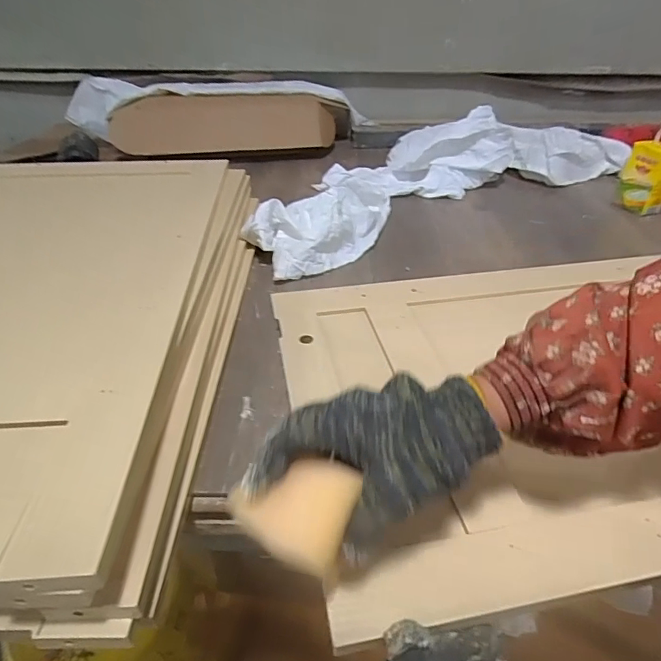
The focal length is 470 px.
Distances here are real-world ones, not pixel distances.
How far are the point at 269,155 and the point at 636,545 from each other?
3.015 feet

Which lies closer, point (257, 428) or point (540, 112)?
point (257, 428)

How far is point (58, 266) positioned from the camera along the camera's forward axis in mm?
757

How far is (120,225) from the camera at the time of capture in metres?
0.733

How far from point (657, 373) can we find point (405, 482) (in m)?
0.156

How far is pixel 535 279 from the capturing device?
61.1 centimetres

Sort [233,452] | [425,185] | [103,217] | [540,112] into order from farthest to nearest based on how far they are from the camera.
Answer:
[540,112]
[425,185]
[103,217]
[233,452]

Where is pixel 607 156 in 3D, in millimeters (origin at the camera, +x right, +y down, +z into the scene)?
(558, -349, 952)

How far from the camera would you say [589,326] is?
0.271 m

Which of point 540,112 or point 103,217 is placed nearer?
point 103,217

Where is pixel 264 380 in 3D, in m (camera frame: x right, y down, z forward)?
(-0.067, 0.050, 0.479)

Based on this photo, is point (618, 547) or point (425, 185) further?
point (425, 185)

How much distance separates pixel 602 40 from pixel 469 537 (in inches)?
52.93

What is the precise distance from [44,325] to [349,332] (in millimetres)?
550

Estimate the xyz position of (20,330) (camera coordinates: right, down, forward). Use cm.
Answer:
(-50.4, 0.1, 77.0)

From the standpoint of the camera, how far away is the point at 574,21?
1.129m

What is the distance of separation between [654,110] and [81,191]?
4.755 ft

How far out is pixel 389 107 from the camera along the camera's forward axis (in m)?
1.371

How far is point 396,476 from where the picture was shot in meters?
0.262

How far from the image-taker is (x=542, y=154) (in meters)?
0.928

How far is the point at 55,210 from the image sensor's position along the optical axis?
0.723 m

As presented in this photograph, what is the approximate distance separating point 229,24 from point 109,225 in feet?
2.830

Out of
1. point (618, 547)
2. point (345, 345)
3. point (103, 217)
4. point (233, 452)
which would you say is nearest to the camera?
point (618, 547)
